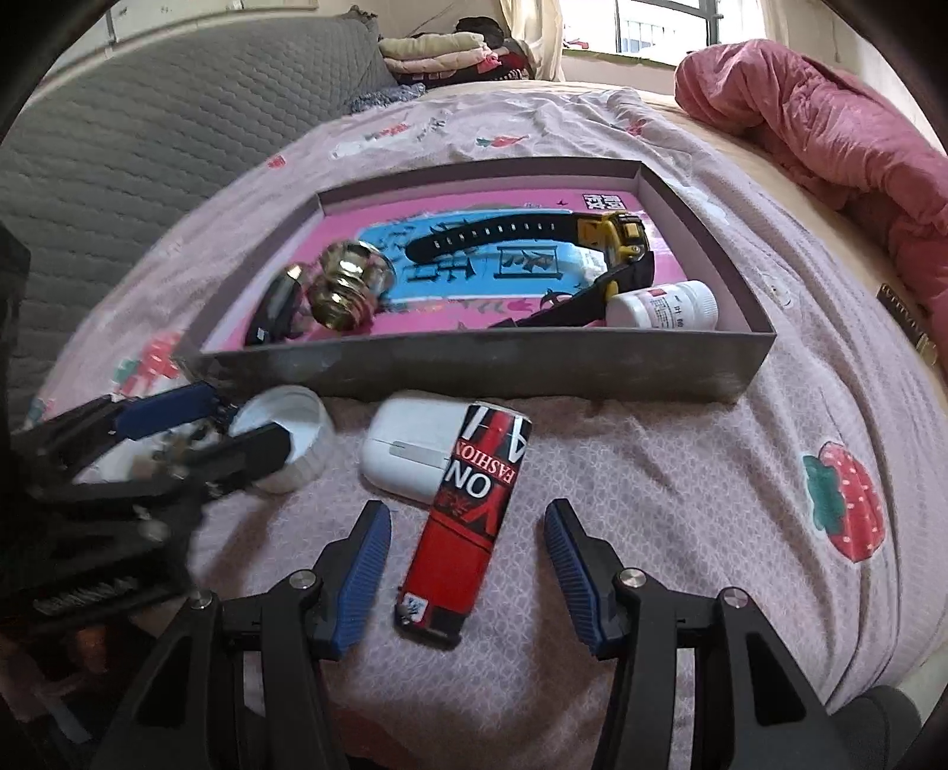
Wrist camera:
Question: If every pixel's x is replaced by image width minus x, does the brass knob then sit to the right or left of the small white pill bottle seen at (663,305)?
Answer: right

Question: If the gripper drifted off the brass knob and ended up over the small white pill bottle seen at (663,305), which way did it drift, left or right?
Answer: right

